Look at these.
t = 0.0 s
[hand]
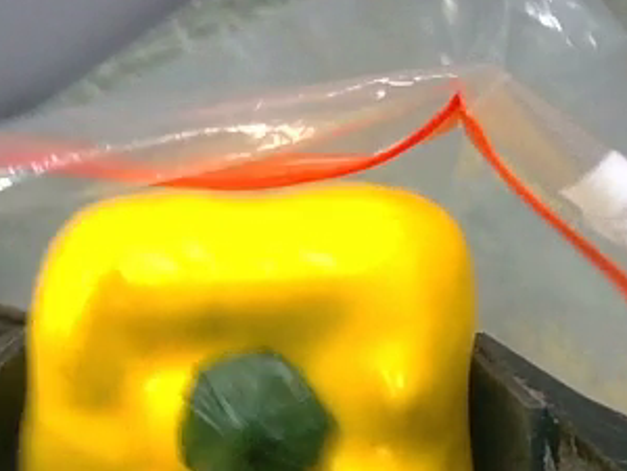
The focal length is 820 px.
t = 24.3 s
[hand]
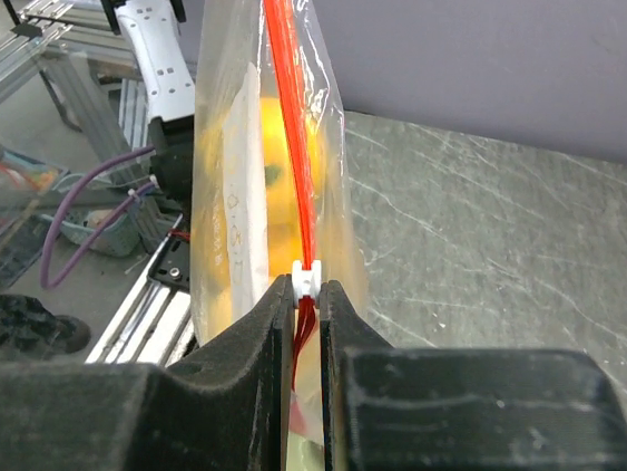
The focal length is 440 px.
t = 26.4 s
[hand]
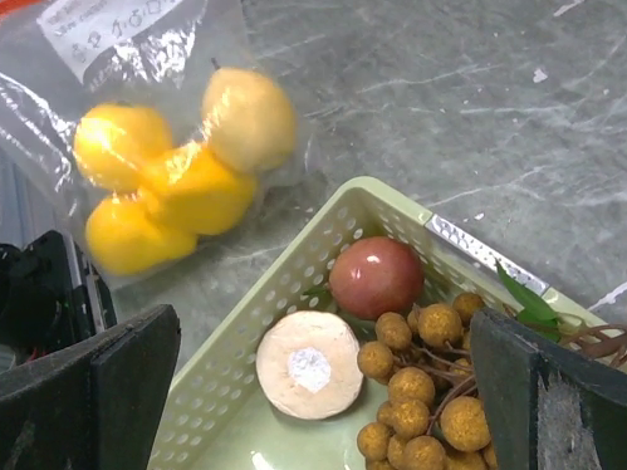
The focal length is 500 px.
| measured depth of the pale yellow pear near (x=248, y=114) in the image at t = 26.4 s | 368 millimeters |
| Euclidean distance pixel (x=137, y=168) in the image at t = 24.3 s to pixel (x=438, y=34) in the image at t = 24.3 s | 837 millimeters |
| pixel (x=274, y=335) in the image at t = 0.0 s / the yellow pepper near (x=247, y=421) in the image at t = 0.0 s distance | 11 millimeters |
